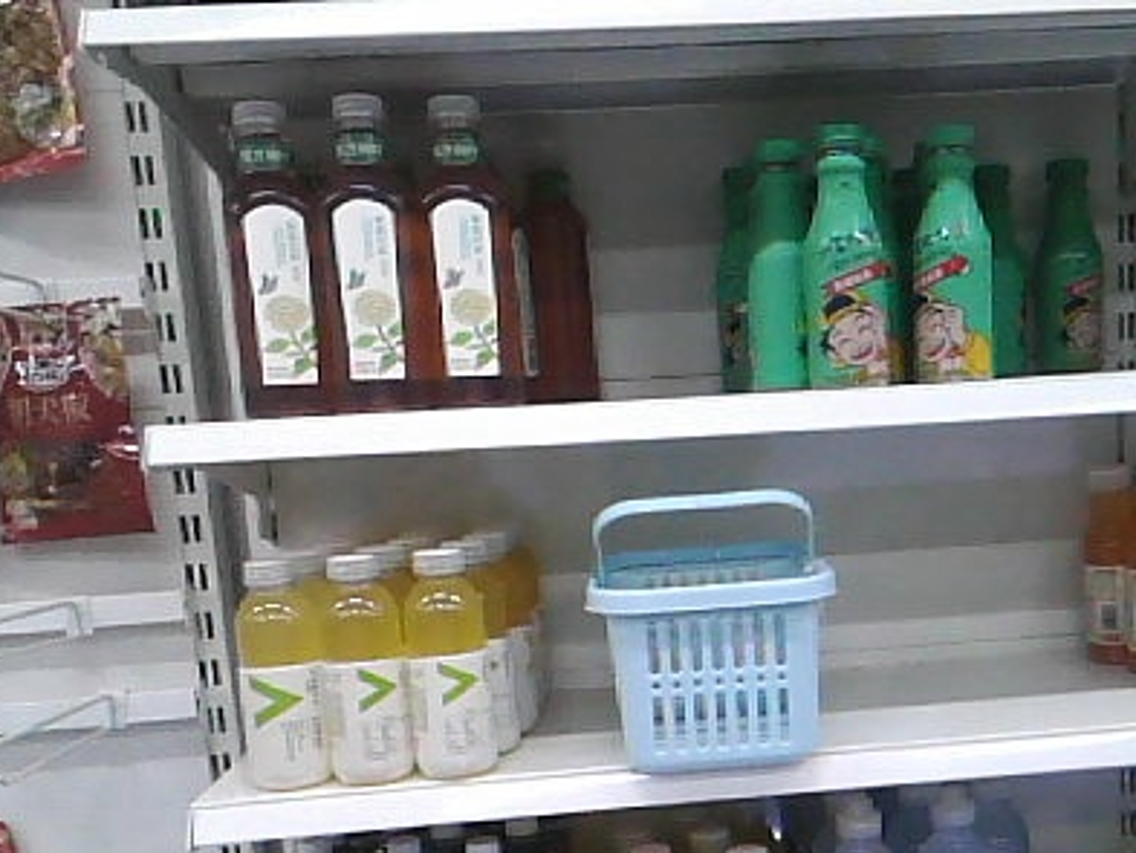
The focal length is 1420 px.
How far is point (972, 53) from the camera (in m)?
1.238
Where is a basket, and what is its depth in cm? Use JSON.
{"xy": [712, 634], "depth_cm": 109.9}
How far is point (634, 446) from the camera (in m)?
1.459
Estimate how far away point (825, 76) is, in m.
1.290
